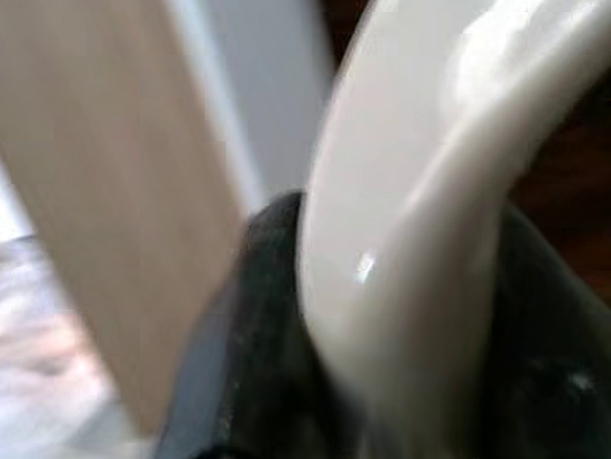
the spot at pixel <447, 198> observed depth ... 8.6 centimeters.
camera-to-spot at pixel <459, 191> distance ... 8.5 centimeters.
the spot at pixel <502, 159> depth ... 8.2 centimeters.
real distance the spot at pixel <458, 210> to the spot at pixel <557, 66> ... 2.6 centimeters.
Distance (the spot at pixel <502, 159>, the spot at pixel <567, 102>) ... 1.2 centimeters.
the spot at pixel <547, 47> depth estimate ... 7.2 centimeters.
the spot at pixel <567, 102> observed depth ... 7.7 centimeters.
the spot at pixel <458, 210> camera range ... 8.6 centimeters.
